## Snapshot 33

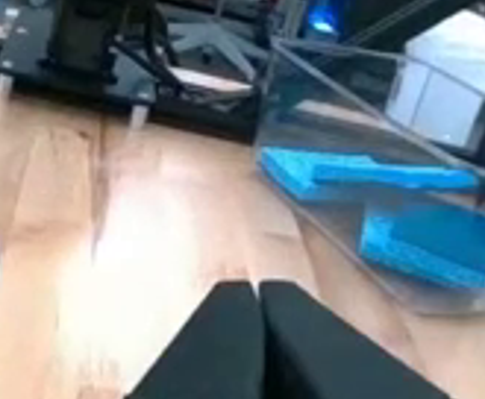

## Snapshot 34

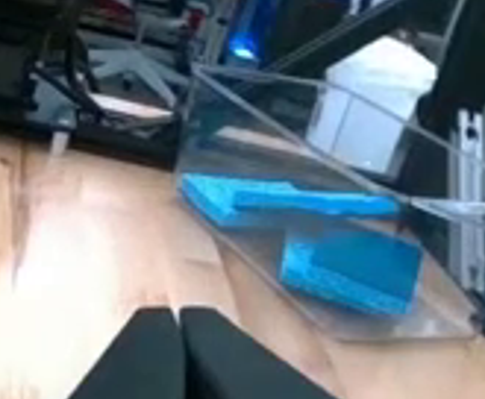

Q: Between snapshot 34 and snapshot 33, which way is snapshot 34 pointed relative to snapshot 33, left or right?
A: Right
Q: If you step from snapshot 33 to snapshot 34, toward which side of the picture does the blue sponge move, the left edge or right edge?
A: Left edge
